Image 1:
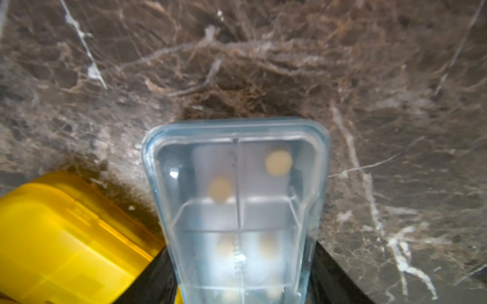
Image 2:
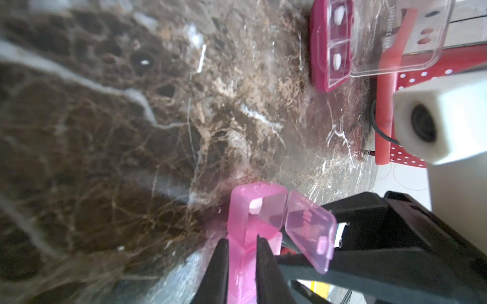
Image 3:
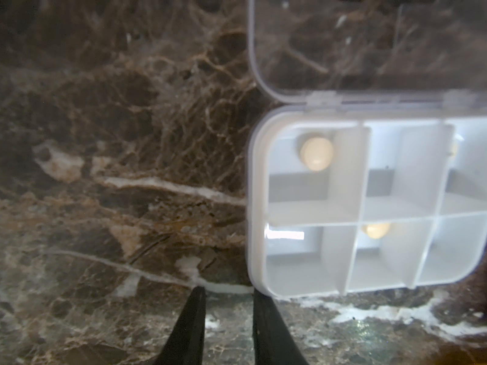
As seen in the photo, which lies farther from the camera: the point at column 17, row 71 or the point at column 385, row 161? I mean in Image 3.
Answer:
The point at column 385, row 161
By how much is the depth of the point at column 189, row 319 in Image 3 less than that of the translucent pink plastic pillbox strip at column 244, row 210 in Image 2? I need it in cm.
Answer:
2.1cm
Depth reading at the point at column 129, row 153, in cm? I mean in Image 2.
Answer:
6.5cm
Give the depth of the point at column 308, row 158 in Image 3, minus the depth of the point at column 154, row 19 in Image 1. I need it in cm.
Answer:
2.1cm
